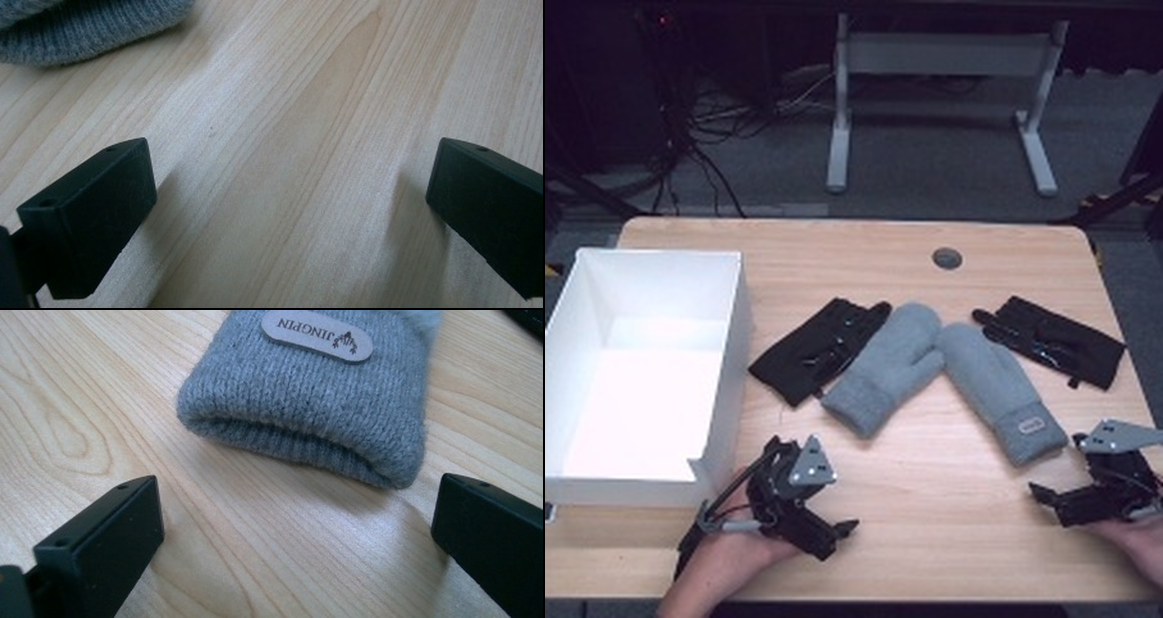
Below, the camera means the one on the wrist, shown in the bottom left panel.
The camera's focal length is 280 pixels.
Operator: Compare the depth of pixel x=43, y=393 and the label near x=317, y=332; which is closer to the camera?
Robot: The label near x=317, y=332
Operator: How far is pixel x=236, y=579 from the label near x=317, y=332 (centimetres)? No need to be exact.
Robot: 8 cm
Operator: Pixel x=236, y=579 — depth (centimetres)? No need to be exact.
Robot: 9 cm
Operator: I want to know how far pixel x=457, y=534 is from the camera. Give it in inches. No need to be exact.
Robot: 3 in
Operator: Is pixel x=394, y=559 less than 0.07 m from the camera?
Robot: No
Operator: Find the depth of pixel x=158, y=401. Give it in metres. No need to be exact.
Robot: 0.12 m
